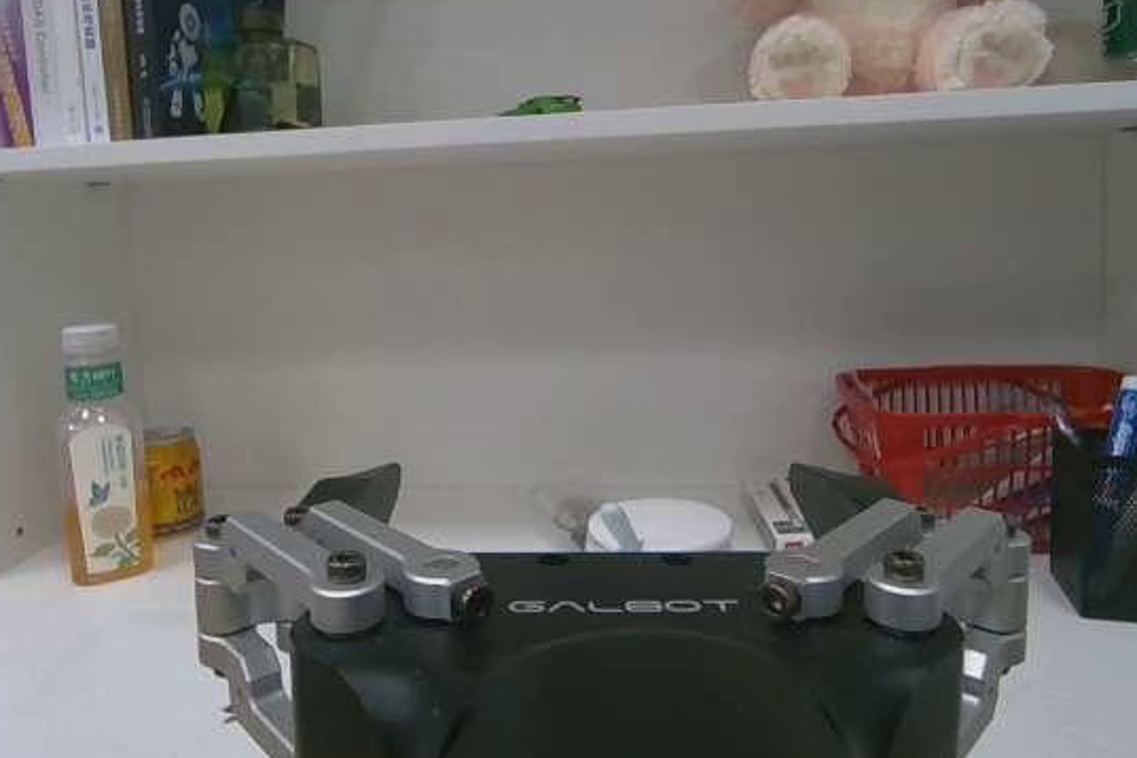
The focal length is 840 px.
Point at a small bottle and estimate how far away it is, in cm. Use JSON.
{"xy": [111, 543], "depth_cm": 66.0}
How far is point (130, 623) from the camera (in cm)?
56.8
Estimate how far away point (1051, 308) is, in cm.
77.6
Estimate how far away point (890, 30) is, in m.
0.626
